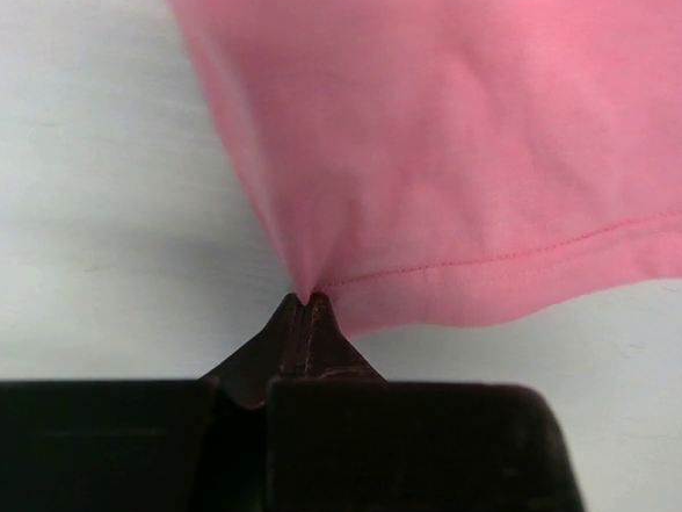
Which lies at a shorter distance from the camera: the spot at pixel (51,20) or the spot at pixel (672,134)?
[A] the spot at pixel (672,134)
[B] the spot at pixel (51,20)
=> B
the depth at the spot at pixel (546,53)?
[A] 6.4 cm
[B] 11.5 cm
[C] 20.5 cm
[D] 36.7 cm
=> B
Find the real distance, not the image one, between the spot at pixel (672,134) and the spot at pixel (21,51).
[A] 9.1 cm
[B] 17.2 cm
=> B
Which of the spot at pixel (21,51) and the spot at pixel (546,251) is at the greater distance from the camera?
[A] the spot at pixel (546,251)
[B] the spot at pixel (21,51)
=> A
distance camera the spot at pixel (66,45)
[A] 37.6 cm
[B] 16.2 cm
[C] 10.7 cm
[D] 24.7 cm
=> C
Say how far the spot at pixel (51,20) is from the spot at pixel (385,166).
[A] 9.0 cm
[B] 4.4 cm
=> A
